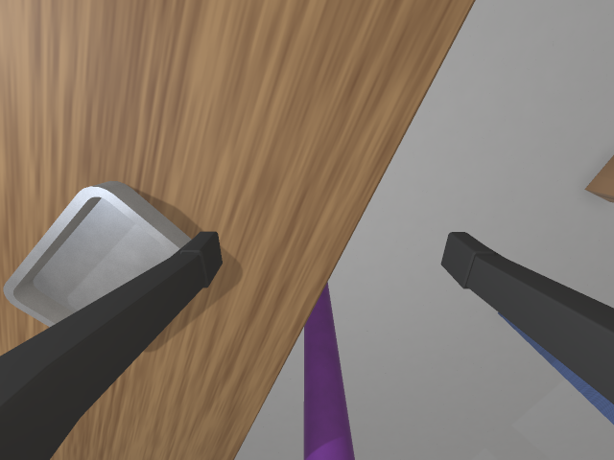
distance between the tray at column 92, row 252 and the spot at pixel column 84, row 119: 4.0 inches
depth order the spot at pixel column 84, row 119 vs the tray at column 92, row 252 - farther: the tray at column 92, row 252
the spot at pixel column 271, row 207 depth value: 7.5 inches
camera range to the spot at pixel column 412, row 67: 6.2 inches
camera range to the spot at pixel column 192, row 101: 6.4 inches
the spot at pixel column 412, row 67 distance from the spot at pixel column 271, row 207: 5.2 inches
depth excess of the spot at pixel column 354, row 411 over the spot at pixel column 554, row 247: 15.8 inches
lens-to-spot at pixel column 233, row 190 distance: 7.3 inches
